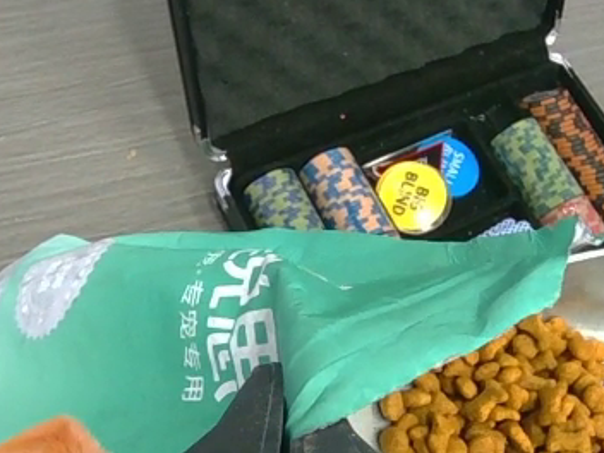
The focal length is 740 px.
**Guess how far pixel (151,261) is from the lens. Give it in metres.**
0.171 metres

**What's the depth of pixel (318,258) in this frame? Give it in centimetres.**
16.0 centimetres

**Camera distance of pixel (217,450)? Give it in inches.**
3.8 inches

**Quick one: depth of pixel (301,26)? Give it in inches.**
19.1 inches

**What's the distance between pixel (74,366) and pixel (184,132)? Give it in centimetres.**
38.8 centimetres

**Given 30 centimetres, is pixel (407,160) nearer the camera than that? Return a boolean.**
false

